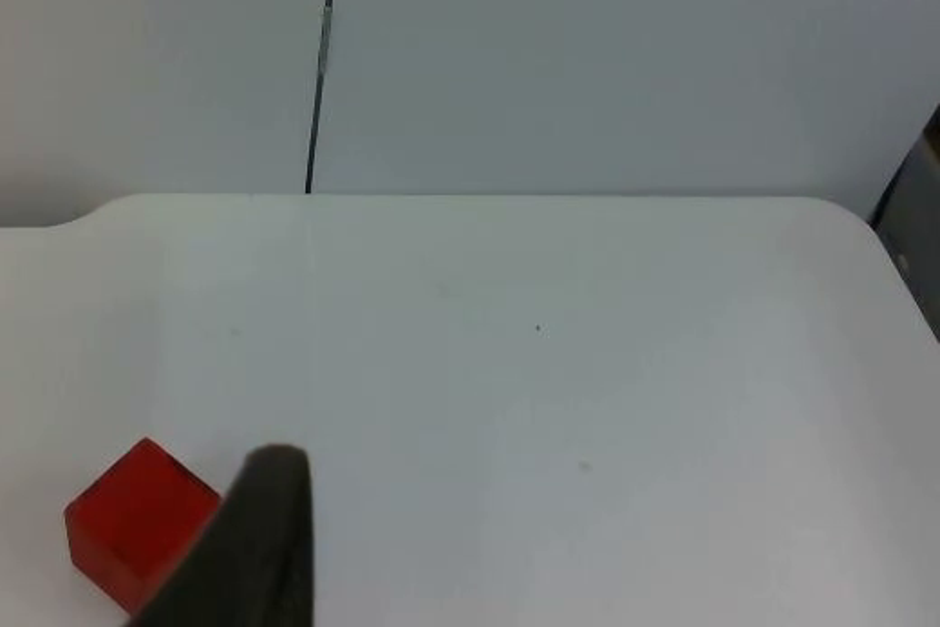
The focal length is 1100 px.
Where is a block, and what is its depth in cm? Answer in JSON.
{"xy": [141, 521], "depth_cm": 47.9}
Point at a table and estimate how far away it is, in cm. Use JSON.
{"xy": [543, 376], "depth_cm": 62.2}
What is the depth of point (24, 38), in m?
0.586
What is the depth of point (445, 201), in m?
0.718
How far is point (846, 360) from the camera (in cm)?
65.8
